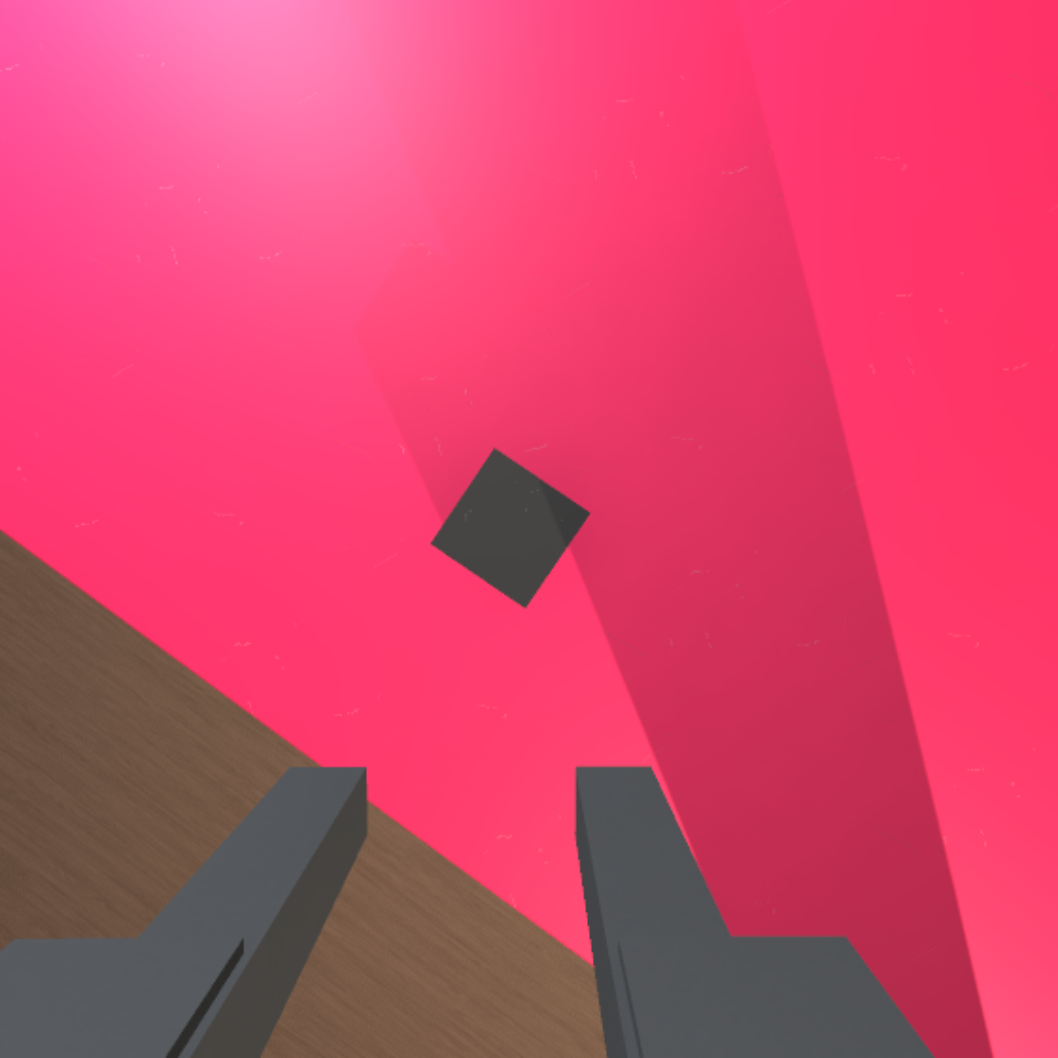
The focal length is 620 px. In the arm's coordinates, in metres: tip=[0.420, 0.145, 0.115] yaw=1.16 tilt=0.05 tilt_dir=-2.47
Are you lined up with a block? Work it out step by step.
Block: pixel (511, 528)
Going straight down, the gripper lands at: (525, 611)
Offset right in the image: about -0.003 m
Offset up in the image: about 0.044 m
Image right, in the arm's axes = (cos(yaw), sin(yaw)) = (cos(1.16), sin(1.16)) = (0.399, 0.917)
Image up, in the arm's axes = (-sin(yaw), cos(yaw)) = (-0.917, 0.399)
Move = offset right * image right + offset up * image up = -0.003 * (0.399, 0.917) + 0.044 * (-0.917, 0.399) = (-0.042, 0.015) m
Goal = tip + move = (0.420, 0.145) + (-0.042, 0.015) = (0.378, 0.160) m
Length of the move = sqrt((-0.042)^2 + 0.015^2) = 0.045 m
Lined up (within 0.02 m)? 0.045 >= 0.02, so no
